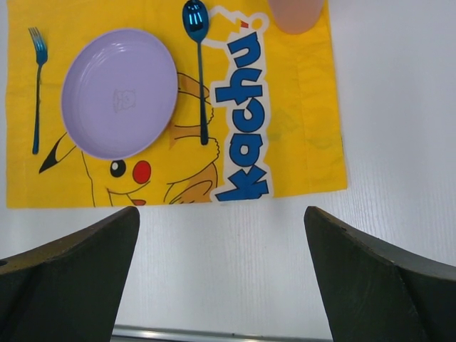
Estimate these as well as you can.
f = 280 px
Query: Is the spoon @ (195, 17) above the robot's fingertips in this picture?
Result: Yes.
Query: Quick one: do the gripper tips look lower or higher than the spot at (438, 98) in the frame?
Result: In the frame, the gripper tips appear lower than the spot at (438, 98).
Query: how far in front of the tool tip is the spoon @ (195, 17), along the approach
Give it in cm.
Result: It's 33.8 cm.
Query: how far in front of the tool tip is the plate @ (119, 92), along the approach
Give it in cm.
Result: It's 29.6 cm.
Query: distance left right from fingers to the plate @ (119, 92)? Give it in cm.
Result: Something like 16.5 cm left.
